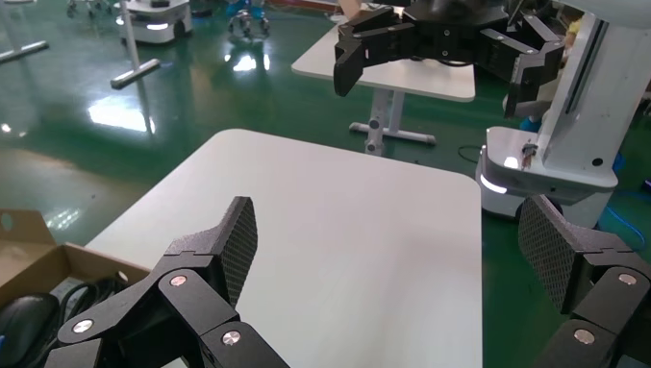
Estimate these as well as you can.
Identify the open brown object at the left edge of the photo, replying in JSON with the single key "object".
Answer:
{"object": "cardboard box"}
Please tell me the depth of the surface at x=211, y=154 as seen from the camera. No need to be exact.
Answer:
Approximately 36 inches.
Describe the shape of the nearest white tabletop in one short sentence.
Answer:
It is rectangular with rounded corners.
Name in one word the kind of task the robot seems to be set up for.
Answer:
Manipulation
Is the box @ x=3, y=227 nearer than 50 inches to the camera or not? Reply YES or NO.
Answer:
YES.
